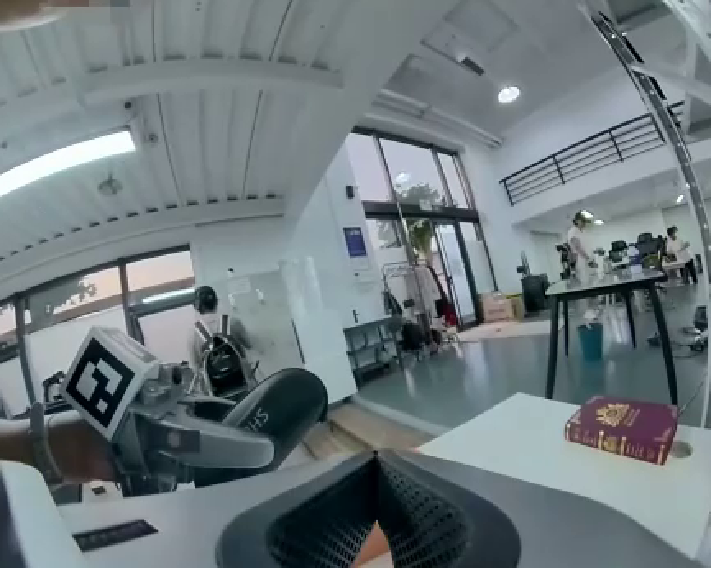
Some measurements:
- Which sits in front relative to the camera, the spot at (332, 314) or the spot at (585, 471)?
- The spot at (585, 471) is nearer the lens.
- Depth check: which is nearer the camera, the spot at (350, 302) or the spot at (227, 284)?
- Closer: the spot at (227, 284)
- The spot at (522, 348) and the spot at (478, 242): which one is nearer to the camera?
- The nearer one is the spot at (522, 348).
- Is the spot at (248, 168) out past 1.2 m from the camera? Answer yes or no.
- Yes
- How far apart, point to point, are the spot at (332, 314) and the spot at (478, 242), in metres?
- The distance is about 4.06 m.
